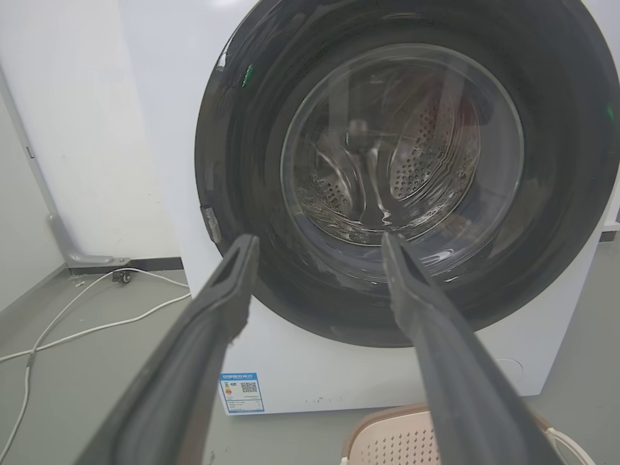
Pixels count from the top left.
Query: Check whether the washing machine door at (561, 161) lies at a greater depth than the point at (247, 432).
Result: No
Query: Check whether the point at (61, 218) lies at a greater depth than the point at (350, 73).
Result: Yes
Query: Check whether the point at (58, 59) lies at a greater depth than the point at (91, 165).
Result: No
Query: Check whether the point at (41, 414) lies at a greater depth than the point at (368, 358).
Result: Yes
